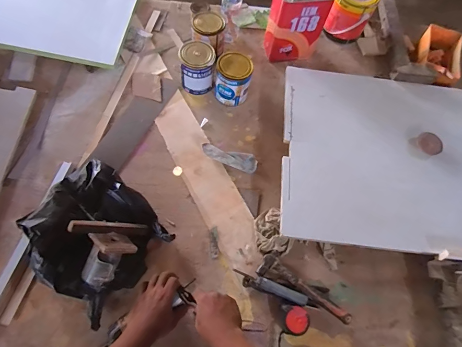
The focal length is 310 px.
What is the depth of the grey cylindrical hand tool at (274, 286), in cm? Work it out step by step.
Edges: (242, 279), (315, 305)
Physical size parallel to the image plane ≈ 19.3 cm
Apparent size = √((315 − 242)² + (305 − 279)²) = 77 px
Depth = focal length × physical size ÷ apparent size = 310 × 19.3 ÷ 77 = 77.7 cm
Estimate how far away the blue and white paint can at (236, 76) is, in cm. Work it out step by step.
Edges: (234, 52), (234, 106)
Physical size parallel to the image plane ≈ 17.0 cm
Apparent size = 106 − 52 = 54 px
Depth = focal length × physical size ÷ apparent size = 310 × 17.0 ÷ 54 = 97.6 cm
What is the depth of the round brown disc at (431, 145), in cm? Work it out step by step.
Edges: (417, 144), (442, 144)
Physical size parallel to the image plane ≈ 7.6 cm
Apparent size = 442 − 417 = 25 px
Depth = focal length × physical size ÷ apparent size = 310 × 7.6 ÷ 25 = 94.2 cm
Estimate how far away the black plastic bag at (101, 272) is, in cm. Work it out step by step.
Edges: (47, 193), (140, 279)
Physical size parallel to the image plane ≈ 30.4 cm
Apparent size = √((140 − 47)² + (279 − 193)²) = 127 px
Depth = focal length × physical size ÷ apparent size = 310 × 30.4 ÷ 127 = 74.2 cm
